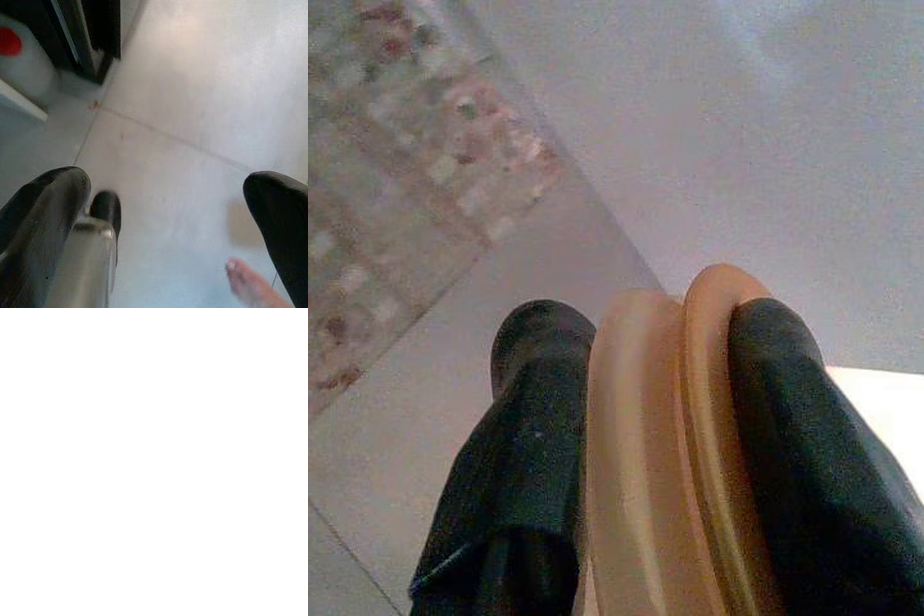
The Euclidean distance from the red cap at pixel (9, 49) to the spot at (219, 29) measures 51.3 centimeters.
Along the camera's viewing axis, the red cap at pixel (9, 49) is 39.0 centimeters out.
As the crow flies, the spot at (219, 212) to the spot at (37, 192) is 63.3 centimeters.
